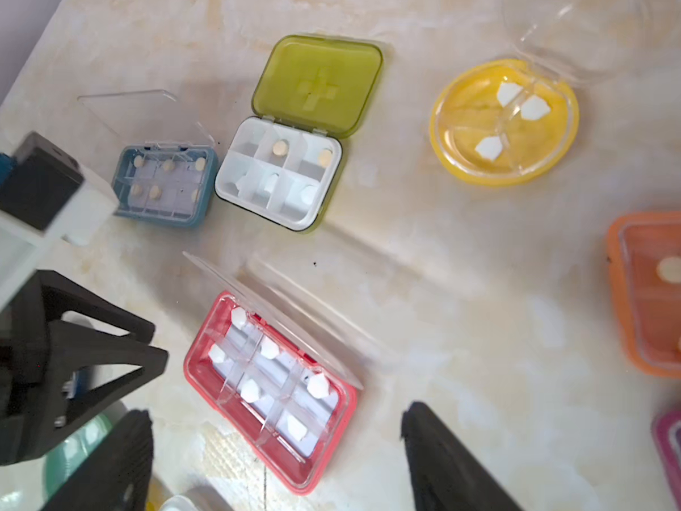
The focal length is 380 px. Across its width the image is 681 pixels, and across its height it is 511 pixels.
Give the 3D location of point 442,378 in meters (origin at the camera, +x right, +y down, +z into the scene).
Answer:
(0.055, 0.063, 0.235)

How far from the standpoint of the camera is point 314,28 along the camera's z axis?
0.318m

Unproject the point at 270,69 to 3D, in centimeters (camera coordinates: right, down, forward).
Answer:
(-6.1, -15.0, 31.2)

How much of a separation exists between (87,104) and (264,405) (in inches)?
14.44

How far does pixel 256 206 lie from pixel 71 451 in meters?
0.230

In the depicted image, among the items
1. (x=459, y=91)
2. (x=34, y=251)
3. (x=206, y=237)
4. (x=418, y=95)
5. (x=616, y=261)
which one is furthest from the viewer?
(x=206, y=237)

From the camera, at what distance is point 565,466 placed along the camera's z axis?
212 mm

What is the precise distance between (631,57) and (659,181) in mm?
71

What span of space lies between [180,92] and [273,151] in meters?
0.155

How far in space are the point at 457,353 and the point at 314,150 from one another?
0.154 m

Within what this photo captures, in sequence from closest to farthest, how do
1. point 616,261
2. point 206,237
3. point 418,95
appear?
1. point 616,261
2. point 418,95
3. point 206,237

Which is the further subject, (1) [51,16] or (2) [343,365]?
(1) [51,16]

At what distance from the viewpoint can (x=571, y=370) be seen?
219 millimetres

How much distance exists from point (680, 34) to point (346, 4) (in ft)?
0.700

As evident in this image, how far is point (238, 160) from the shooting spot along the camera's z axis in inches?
11.49

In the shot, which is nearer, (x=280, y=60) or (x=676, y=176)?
(x=676, y=176)

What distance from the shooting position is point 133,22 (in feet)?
1.348

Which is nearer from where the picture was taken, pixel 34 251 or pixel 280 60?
pixel 34 251

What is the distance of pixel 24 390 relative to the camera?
0.167 m

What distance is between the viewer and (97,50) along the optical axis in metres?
0.423

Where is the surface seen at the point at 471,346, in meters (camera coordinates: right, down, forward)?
(0.071, 0.046, 0.234)

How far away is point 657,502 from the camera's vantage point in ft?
0.664

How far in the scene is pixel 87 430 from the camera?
283 millimetres
